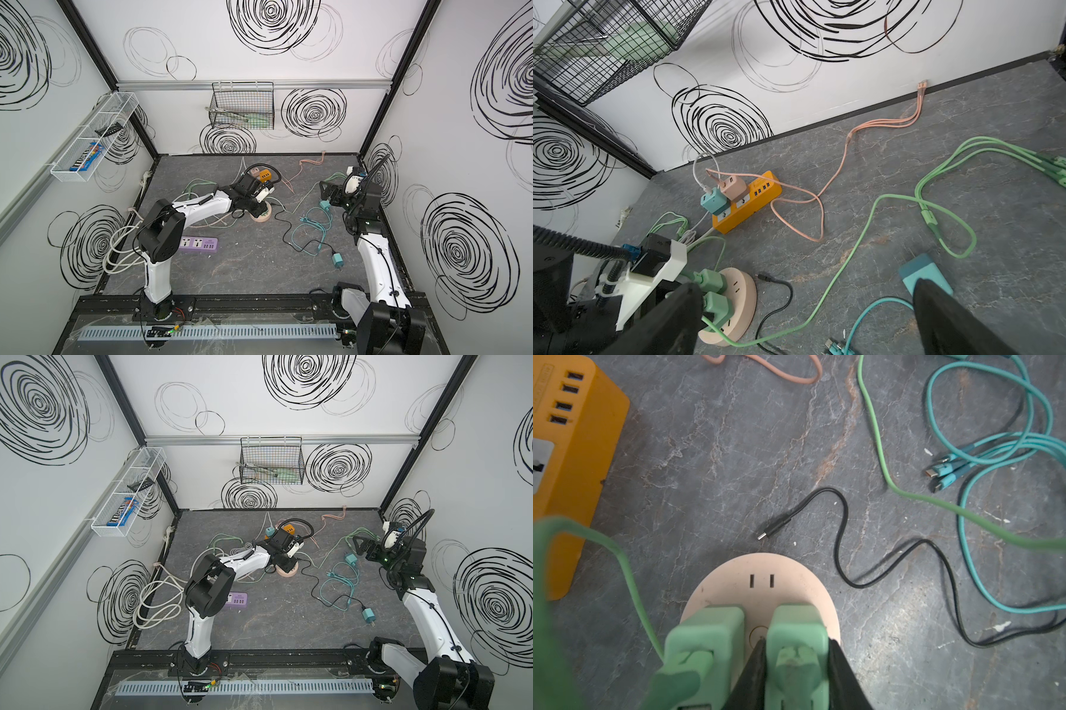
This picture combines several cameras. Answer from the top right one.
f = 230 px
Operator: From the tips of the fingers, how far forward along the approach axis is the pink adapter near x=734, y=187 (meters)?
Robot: 0.32 m.
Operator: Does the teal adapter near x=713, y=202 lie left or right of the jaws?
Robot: Left.
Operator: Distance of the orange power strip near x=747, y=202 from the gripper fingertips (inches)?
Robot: 15 in.
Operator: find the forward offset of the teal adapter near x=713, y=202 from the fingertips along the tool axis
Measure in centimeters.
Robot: 32 cm.
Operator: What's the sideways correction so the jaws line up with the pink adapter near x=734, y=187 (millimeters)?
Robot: 141 mm to the left.
